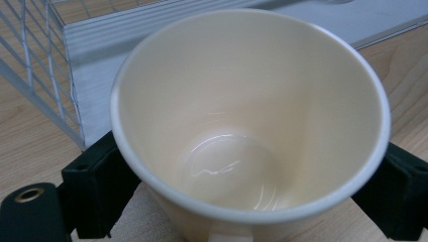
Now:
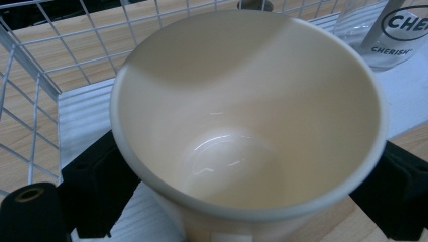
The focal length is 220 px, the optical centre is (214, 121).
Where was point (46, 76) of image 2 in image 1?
[53, 8]
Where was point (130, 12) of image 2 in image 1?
out of view
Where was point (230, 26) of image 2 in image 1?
out of view
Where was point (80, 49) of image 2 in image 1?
out of view
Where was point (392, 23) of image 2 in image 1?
out of view
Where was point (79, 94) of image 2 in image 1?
[82, 25]
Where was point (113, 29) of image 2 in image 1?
out of view
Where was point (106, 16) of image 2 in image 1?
out of view
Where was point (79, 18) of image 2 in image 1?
out of view
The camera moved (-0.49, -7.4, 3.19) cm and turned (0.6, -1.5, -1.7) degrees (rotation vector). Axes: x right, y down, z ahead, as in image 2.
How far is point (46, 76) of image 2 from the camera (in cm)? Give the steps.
In image 1: (53, 8)
Lens distortion: small
Without the rotation = (53, 8) rotated by (-0.6, 1.5, 1.7) degrees = (66, 8)
Parallax in y = 8 - 76 = -68 px
Pixels from centre = 8 - 121 = -113 px
Depth = (focal length × move down - pixels from centre × move ahead) / parallax = (220 × (-7.4) - (-113) × 3.19) / (-68) = (-1628 - (-360.47)) / (-68) = -1267.53 / (-68) = 18.6 cm
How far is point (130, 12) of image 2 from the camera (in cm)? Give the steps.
In image 1: out of view, so can't triangulate
Depth by eye ≈ 28.7 cm
